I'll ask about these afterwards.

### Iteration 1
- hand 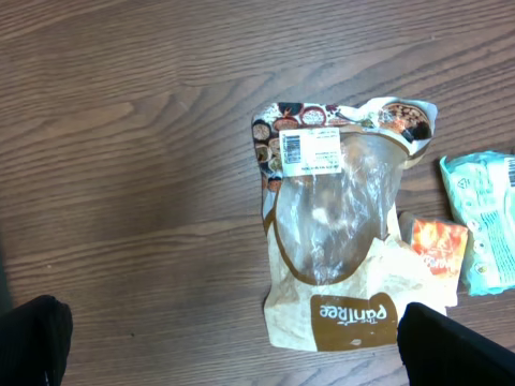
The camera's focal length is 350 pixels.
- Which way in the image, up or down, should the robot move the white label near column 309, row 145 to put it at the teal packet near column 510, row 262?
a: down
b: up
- a
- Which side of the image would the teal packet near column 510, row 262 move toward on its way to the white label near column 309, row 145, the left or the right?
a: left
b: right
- a

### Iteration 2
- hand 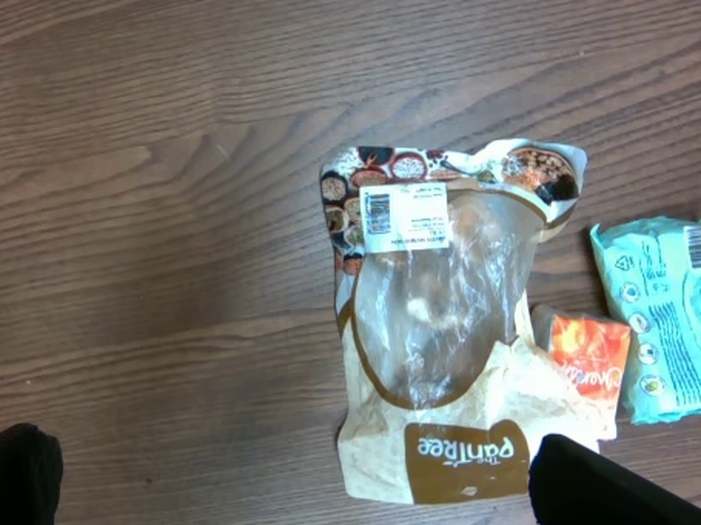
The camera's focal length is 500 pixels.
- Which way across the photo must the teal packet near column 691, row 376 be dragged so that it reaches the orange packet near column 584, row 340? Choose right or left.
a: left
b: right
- a
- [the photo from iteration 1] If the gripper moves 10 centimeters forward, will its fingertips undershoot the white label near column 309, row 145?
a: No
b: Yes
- b
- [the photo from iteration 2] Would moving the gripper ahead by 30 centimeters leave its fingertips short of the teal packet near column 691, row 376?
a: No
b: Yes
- a
